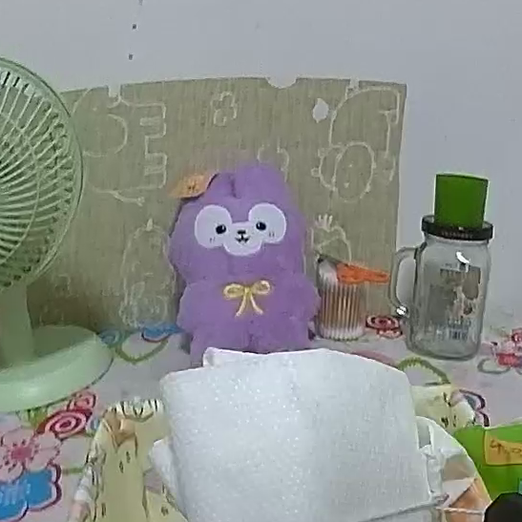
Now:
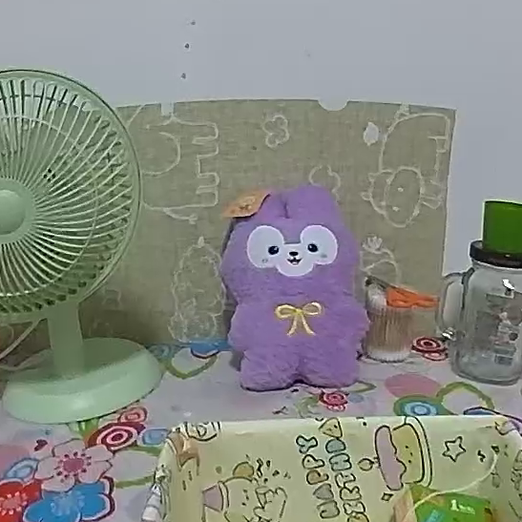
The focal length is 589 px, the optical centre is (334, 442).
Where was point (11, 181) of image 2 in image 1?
out of view
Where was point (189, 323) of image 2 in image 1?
[139, 307]
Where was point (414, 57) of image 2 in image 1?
[364, 32]
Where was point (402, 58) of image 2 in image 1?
[352, 33]
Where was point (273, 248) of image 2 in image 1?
[220, 227]
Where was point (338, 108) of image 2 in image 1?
[287, 85]
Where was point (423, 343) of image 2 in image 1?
[377, 320]
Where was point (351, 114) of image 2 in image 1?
[300, 90]
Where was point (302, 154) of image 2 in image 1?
[250, 132]
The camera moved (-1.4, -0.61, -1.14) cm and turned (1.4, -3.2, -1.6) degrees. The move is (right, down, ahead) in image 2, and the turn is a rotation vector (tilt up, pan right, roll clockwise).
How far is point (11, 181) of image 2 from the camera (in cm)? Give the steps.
Same point in image 1: out of view, so can't triangulate
Estimated depth ≈ 36.1 cm
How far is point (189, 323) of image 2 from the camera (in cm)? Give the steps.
Same point in image 1: (139, 307)
Lens distortion: too large to triangulate
Estimated depth ≈ 67.6 cm
